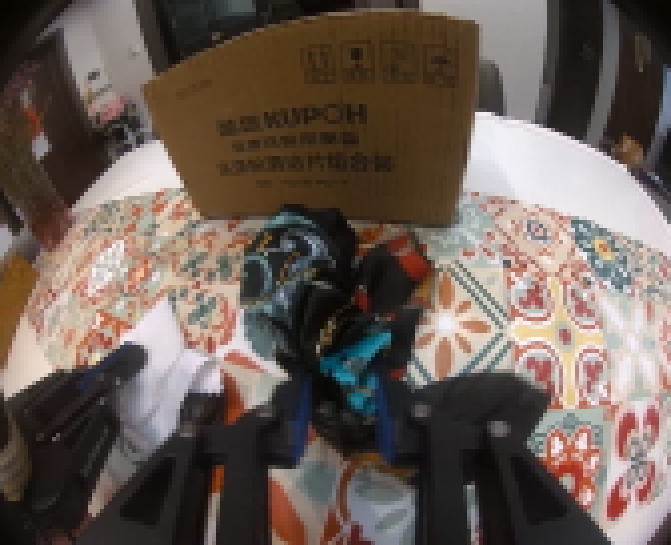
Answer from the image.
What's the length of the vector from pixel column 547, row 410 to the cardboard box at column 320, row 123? approx. 8.6 inches
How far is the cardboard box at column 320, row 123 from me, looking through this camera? approx. 5.6 inches
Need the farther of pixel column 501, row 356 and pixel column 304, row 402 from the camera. pixel column 501, row 356
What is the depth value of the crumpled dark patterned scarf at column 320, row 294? approx. 3.9 inches
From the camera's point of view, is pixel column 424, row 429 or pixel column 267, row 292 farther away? pixel column 267, row 292
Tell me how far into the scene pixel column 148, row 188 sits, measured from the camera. approx. 13.6 inches
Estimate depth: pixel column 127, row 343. approx. 5.6 inches
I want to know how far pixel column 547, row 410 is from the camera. approx. 3.9 inches
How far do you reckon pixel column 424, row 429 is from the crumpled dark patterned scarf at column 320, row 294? approx. 2.4 inches
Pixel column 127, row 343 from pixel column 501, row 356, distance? approx. 9.8 inches
